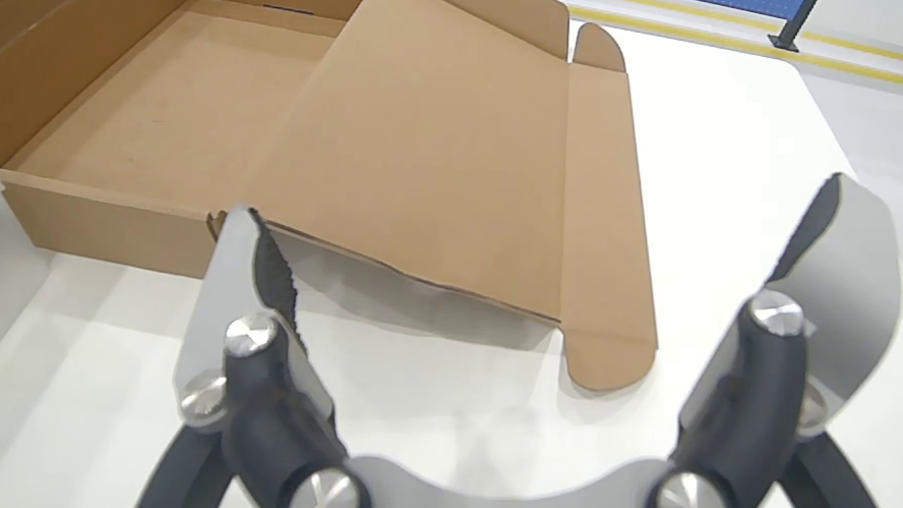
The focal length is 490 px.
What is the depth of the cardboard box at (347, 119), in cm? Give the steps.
Actual size: about 48.1 cm
Endpoints: (21, 35), (640, 196)
Apparent size = sqrt((640 - 21)^2 + (196 - 35)^2) = 640 px
Distance from the camera = focal length * actual size / apparent size = 490 * 48.1 / 640 = 36.8 cm
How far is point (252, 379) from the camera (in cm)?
7.5
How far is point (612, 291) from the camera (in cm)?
33.0
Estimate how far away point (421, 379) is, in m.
0.275
